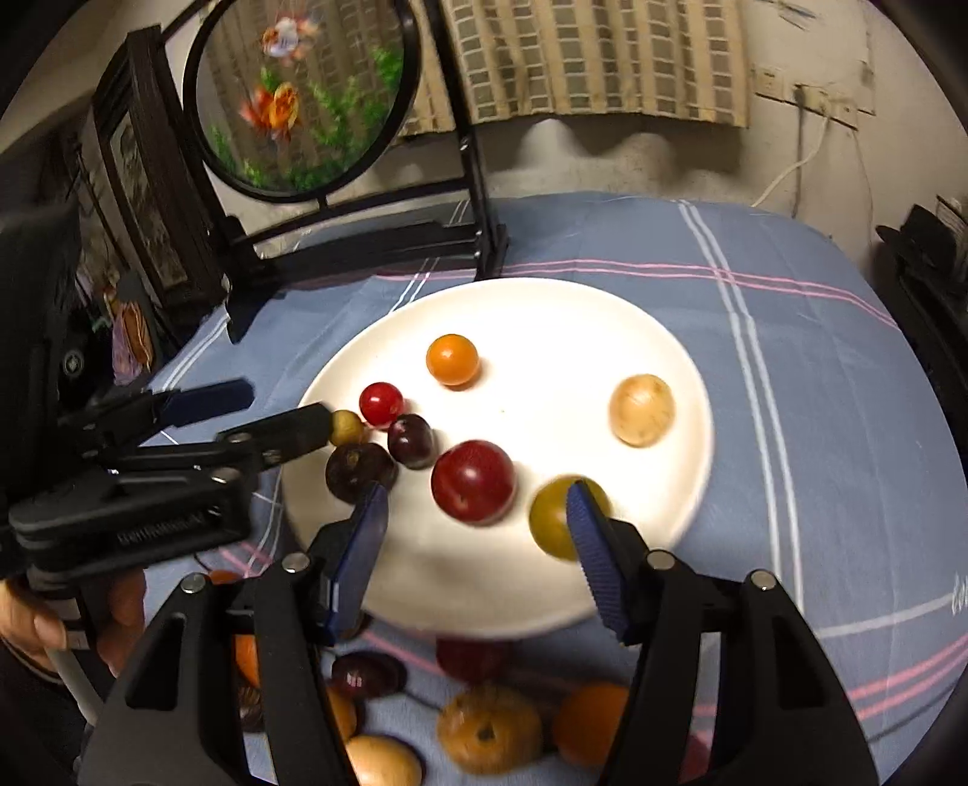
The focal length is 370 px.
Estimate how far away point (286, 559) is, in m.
0.073
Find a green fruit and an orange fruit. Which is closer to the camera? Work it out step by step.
Green fruit: pixel (546, 517), depth ≈ 15.0 cm
Orange fruit: pixel (452, 356), depth ≈ 24.1 cm
Compare the depths: 15.0 < 24.1
Closer: green fruit
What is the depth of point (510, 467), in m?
0.170
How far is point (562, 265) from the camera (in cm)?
33.0
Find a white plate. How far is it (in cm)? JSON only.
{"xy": [556, 345], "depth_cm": 26.0}
